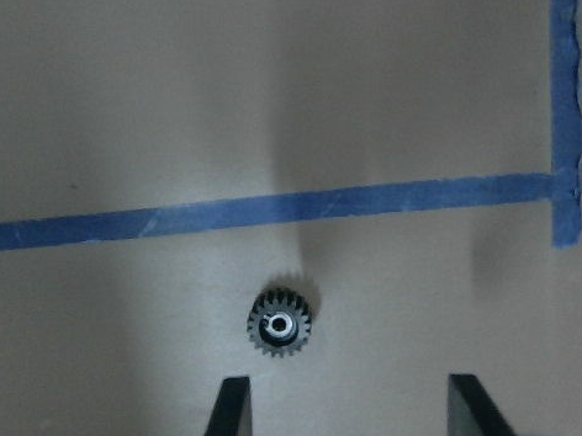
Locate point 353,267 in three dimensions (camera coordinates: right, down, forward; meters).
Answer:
(0.021, 0.017, 0.197)

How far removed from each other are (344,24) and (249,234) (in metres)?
0.076

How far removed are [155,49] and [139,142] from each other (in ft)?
0.101

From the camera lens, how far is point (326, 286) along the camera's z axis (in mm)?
200

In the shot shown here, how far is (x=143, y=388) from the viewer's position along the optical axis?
0.214m

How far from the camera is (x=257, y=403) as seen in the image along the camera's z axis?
0.697 ft

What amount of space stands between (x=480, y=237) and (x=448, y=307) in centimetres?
2.7

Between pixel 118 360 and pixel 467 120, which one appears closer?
pixel 467 120

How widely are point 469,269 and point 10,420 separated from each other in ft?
0.586

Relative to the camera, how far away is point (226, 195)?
19.4 centimetres

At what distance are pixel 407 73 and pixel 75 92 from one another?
10.8cm

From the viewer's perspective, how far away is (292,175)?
0.191 metres

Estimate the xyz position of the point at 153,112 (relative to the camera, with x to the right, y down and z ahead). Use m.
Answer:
(-0.045, -0.035, 0.189)

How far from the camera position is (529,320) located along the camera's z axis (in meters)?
0.197

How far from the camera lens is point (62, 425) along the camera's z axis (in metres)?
0.220

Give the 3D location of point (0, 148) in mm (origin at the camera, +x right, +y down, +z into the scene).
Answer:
(-98, -24, 196)

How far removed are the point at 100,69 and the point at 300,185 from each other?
7.5cm

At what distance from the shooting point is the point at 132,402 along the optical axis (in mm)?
216

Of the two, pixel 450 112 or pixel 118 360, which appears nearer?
pixel 450 112

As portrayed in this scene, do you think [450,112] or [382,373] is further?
[382,373]

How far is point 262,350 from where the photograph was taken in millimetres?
204
